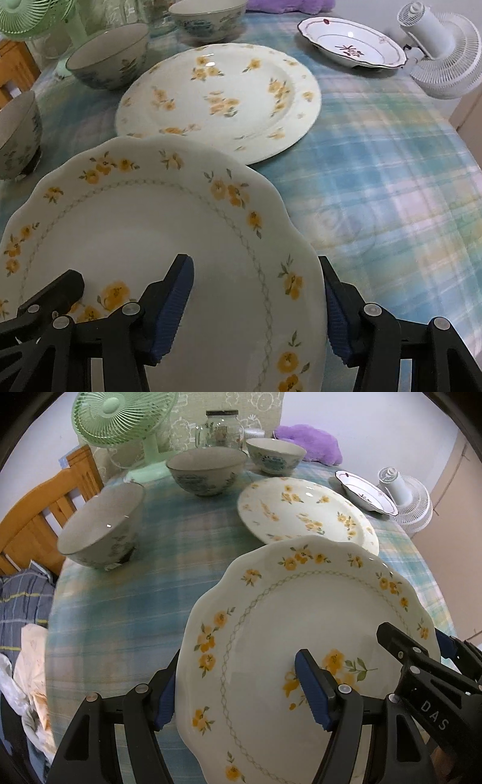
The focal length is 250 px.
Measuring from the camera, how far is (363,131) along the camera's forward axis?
9.19 inches

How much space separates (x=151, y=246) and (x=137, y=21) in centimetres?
44.1

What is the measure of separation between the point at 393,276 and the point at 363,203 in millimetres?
67

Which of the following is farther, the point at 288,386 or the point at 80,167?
the point at 80,167

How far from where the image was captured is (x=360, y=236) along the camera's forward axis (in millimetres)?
178

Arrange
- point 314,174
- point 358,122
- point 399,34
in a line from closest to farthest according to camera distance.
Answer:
point 314,174
point 358,122
point 399,34

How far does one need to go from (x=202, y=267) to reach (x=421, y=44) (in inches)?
27.15

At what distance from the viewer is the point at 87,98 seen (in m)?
0.296

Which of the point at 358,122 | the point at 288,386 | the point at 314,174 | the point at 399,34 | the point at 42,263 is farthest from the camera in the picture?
the point at 399,34

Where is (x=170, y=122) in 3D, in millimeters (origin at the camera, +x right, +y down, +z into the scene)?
(-71, -74, 238)

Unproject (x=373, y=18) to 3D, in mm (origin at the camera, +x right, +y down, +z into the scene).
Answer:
(378, -516, 510)

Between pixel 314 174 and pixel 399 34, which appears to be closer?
pixel 314 174

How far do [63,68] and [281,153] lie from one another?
0.452 metres

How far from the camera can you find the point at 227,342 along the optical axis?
0.106 m

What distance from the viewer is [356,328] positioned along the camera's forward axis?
6.6 centimetres

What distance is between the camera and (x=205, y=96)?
0.854 ft

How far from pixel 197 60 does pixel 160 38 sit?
0.188 meters

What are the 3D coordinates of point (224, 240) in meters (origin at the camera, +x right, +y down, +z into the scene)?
(-0.009, 0.022, 0.126)

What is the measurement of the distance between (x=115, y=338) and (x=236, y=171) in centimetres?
9.2

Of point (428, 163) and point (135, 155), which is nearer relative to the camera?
point (135, 155)

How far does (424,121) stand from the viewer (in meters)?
0.243

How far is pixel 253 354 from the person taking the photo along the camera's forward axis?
9.8 cm

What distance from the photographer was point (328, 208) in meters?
0.192
